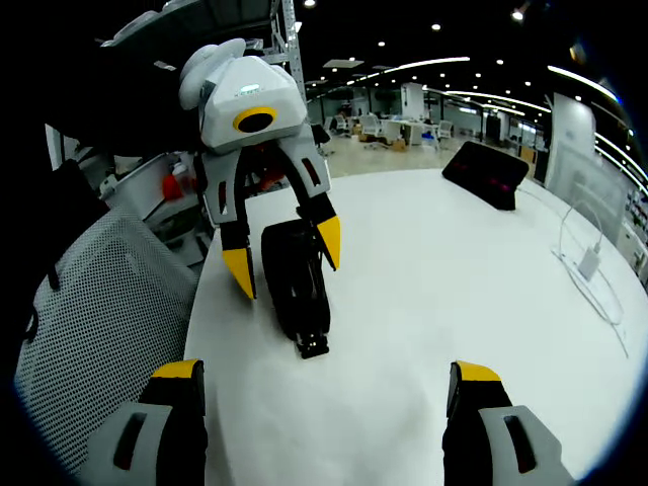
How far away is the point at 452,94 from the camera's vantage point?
3.60m

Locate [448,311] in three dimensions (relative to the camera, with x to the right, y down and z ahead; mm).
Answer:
(122, 55, 186)

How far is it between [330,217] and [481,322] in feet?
0.60

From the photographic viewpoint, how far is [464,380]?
7.4 cm

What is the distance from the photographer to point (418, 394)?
131 mm

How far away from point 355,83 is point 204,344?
20.677ft

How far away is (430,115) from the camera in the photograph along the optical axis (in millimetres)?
4077

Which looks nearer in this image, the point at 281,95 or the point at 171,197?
the point at 281,95

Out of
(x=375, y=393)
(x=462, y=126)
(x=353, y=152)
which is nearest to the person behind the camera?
(x=375, y=393)

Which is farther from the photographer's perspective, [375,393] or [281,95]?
[375,393]

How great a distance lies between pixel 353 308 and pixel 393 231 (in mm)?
148

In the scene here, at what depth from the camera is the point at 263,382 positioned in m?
0.15

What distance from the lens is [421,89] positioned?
3823mm

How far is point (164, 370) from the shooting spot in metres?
0.07

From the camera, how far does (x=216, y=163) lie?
0.15 meters

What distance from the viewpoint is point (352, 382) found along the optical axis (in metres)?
0.15

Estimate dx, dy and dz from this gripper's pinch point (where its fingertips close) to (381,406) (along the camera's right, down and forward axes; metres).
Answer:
(0.037, 0.050, 0.003)

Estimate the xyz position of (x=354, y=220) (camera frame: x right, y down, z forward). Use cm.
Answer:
(4.5, -5.8, 33.9)

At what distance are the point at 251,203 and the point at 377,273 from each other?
1.246 feet

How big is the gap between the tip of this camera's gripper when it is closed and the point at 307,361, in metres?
0.05

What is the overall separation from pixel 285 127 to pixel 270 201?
0.36 m

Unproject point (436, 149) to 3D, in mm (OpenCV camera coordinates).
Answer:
(2101, -2044, 3325)

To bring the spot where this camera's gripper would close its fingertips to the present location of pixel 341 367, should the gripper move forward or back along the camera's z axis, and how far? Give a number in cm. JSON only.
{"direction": "forward", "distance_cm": 3.4}

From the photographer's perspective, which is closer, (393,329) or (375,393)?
(375,393)

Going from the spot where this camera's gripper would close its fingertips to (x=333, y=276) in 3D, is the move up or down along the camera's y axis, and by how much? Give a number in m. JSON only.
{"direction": "up", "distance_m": 0.039}

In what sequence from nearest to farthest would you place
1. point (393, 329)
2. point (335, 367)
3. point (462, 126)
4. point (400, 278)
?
1. point (335, 367)
2. point (393, 329)
3. point (400, 278)
4. point (462, 126)

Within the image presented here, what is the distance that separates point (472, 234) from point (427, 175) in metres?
0.29
